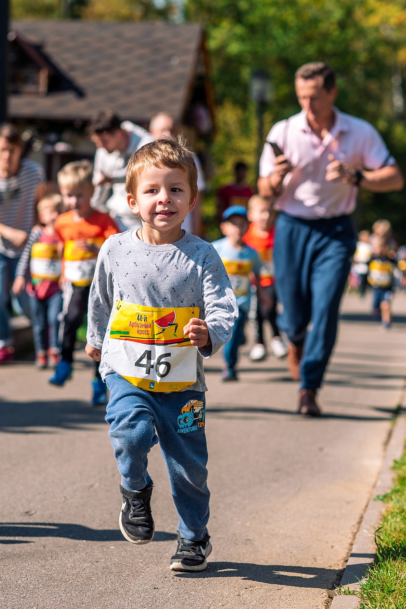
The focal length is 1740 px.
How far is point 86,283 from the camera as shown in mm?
13781

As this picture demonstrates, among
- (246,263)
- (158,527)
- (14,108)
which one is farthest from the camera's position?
(14,108)

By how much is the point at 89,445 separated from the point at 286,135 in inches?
119

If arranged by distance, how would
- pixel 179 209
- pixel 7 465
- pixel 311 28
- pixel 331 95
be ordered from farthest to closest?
pixel 311 28, pixel 331 95, pixel 7 465, pixel 179 209

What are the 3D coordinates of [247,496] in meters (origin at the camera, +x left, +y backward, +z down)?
(-0.24, -9.40, 1.04)

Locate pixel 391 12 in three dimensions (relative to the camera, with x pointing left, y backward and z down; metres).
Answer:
(-8.55, -78.94, -13.26)

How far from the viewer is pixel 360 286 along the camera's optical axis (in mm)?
46125

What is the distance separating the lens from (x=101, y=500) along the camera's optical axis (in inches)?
354

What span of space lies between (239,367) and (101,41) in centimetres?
2674

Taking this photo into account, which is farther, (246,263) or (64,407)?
(246,263)

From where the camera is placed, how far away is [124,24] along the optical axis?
46.0m

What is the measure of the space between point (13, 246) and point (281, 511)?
24.8 ft

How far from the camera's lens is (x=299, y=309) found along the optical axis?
43.8ft

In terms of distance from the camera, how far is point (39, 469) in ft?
33.3

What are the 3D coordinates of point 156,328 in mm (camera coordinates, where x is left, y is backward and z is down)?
(178, -6680, 91)

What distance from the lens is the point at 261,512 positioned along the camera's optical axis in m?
8.89

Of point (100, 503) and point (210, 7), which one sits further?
point (210, 7)

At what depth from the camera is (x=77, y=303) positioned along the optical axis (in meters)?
13.7

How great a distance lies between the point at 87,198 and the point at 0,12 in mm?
7297

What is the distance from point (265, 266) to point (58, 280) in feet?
10.3

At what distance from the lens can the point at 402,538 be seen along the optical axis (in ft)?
25.2

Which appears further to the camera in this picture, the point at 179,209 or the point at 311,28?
the point at 311,28

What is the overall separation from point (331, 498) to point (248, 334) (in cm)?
1673
